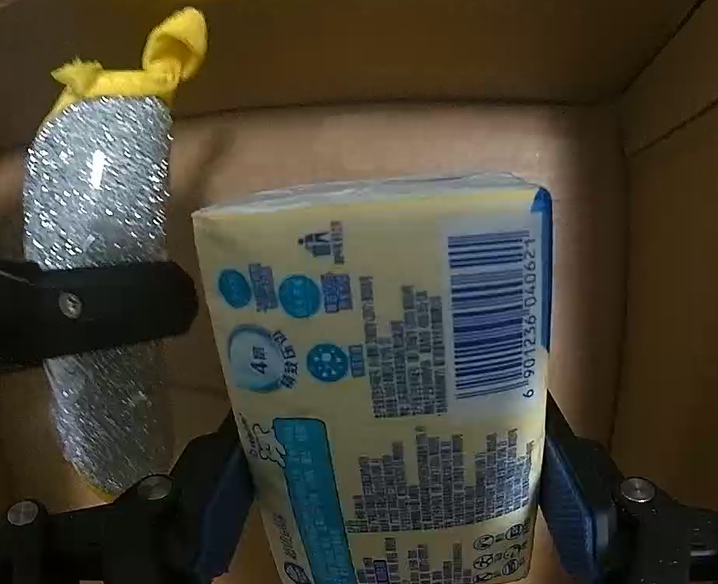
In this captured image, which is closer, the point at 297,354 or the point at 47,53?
the point at 297,354

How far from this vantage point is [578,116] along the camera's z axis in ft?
0.556

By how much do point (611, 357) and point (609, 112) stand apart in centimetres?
10.0

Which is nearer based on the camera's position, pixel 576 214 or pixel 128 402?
pixel 128 402

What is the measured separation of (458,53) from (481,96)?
0.032 meters

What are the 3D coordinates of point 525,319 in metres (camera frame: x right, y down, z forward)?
(0.027, 0.005, 0.075)

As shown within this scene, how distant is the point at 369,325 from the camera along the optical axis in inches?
3.03

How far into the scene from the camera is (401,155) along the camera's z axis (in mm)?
181

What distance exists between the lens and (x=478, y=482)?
84 millimetres

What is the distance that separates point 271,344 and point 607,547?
2.57 inches

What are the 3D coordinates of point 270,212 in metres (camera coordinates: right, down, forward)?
(-0.014, -0.012, 0.074)

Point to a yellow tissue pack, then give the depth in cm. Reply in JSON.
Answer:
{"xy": [383, 370], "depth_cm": 7.9}

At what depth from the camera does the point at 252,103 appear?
0.188 meters

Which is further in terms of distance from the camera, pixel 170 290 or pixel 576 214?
pixel 576 214

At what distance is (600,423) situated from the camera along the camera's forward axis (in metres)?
0.177

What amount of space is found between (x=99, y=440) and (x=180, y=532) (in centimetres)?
6.6

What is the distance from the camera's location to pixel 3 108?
0.562 feet

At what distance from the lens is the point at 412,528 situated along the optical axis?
0.088m
